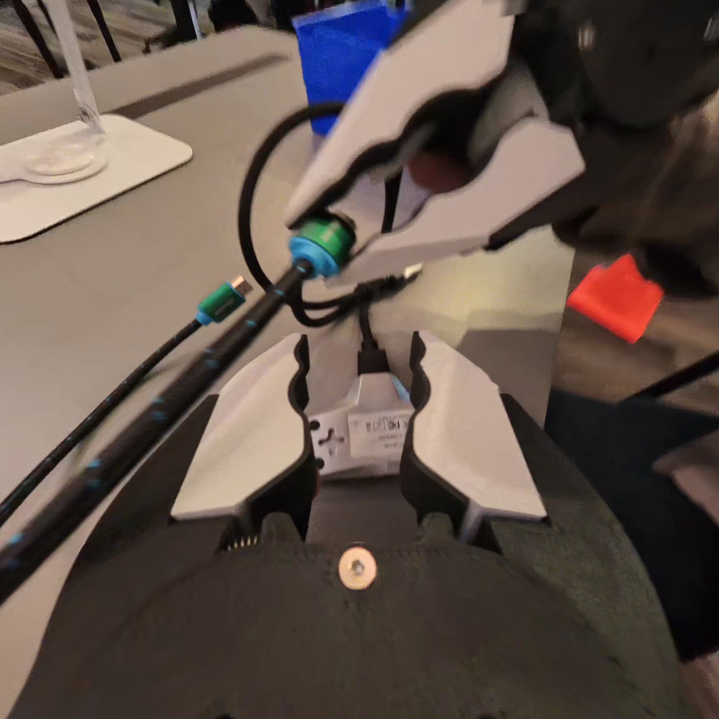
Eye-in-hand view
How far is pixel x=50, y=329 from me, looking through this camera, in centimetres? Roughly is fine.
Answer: Somewhere near 22 centimetres.
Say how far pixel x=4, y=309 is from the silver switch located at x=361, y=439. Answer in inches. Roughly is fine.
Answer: The distance is about 11 inches.
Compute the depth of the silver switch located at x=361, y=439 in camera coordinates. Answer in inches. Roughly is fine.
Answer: About 7 inches from the camera.
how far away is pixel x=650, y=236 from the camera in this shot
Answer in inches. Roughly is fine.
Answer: Somewhere near 8 inches.
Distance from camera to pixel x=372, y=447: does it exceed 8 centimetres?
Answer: Yes
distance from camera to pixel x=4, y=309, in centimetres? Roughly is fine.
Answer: It's 23 centimetres away.
